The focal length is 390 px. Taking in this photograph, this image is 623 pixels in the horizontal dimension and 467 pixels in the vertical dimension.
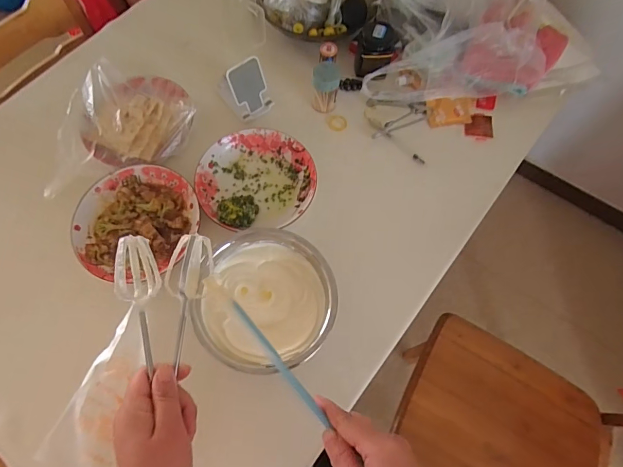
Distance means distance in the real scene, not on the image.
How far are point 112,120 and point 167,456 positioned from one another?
535mm

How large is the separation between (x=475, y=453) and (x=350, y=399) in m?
0.451

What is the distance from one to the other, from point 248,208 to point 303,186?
103 millimetres

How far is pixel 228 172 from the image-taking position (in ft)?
2.196

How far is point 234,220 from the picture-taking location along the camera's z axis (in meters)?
0.609

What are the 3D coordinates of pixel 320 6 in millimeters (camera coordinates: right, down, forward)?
(14, -418, 730)

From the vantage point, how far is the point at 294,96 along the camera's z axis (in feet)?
2.516

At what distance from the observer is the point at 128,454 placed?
0.292 meters

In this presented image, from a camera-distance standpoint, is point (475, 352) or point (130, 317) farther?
point (475, 352)

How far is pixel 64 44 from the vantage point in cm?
90.6

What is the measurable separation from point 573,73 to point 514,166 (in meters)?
0.234

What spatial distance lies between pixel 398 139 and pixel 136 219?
472 mm

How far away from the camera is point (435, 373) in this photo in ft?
2.780

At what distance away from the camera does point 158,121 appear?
0.652m

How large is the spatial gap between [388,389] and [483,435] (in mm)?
396

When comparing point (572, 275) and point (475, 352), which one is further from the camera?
point (572, 275)

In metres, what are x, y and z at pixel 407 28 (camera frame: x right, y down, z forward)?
(0.182, -0.398, 0.781)

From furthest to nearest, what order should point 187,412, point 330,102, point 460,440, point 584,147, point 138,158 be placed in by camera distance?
1. point 584,147
2. point 460,440
3. point 330,102
4. point 138,158
5. point 187,412

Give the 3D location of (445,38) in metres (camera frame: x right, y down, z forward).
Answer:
(0.244, -0.361, 0.751)

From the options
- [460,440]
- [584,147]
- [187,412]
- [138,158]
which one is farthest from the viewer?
[584,147]

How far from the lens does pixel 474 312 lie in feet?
4.257

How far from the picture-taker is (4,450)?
489mm

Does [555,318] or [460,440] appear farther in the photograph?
[555,318]
